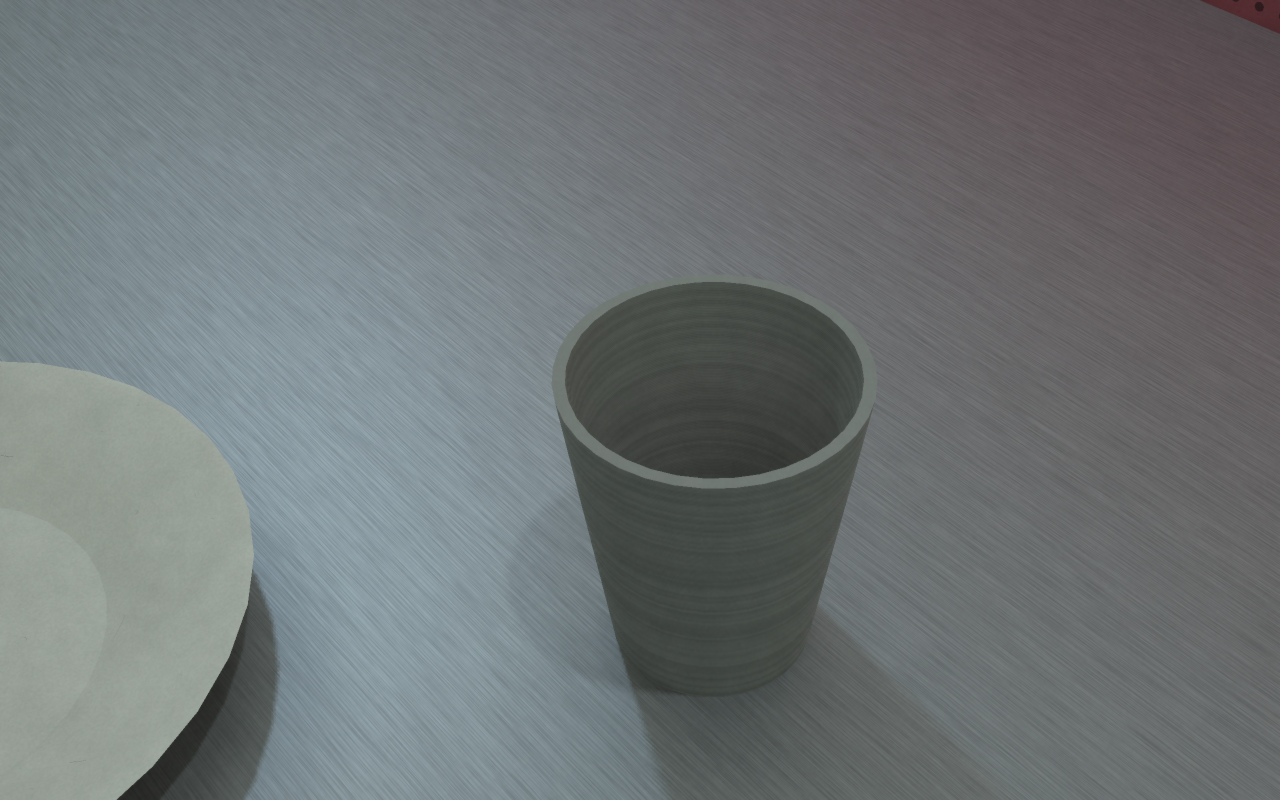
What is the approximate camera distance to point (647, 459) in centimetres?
41.1

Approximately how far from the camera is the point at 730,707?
39.7 cm

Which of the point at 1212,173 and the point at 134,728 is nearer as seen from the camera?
the point at 134,728

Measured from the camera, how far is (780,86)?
61.4cm

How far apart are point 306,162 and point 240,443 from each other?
14.9 cm

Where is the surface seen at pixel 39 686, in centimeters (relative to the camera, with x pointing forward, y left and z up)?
(40.2, 15.1, -7.2)

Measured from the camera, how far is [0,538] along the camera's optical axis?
44.1 centimetres

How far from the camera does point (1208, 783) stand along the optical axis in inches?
14.86

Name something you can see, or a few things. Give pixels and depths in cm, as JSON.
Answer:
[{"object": "cup", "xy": [713, 411], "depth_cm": 40.8}]

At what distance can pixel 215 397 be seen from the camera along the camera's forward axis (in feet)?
1.602

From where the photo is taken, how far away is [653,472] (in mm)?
339

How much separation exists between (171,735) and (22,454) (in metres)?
0.127

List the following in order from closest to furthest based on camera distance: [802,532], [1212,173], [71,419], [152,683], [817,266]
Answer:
[802,532] → [152,683] → [71,419] → [817,266] → [1212,173]

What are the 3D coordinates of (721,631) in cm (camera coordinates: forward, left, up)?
(37.7, -1.9, -5.4)

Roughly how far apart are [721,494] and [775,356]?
67 millimetres

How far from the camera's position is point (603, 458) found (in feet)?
1.123

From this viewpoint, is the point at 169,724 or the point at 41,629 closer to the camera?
the point at 169,724

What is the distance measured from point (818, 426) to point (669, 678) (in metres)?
0.073
